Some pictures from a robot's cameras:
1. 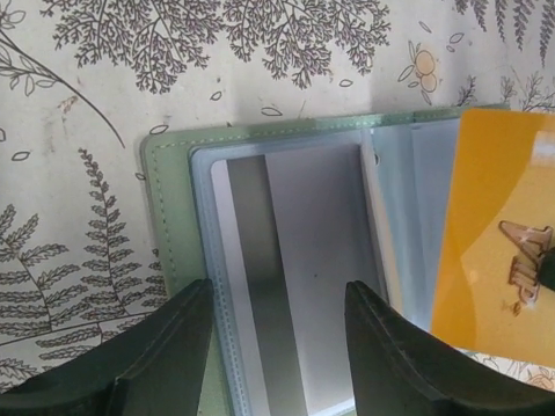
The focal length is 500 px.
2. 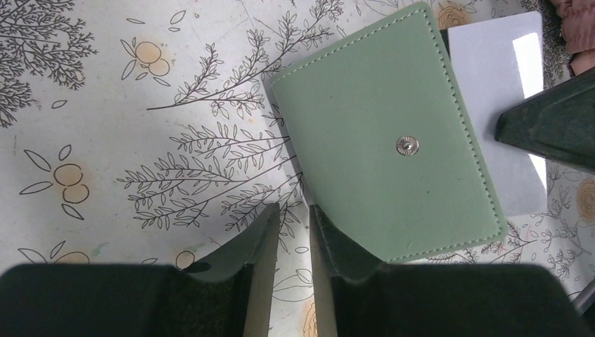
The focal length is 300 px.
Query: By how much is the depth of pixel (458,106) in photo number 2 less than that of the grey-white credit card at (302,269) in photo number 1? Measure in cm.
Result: 5.6
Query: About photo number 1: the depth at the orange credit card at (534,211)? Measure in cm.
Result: 15.1
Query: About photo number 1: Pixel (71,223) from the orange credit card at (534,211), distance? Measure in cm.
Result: 13.6
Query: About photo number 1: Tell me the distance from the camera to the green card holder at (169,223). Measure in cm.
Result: 14.8
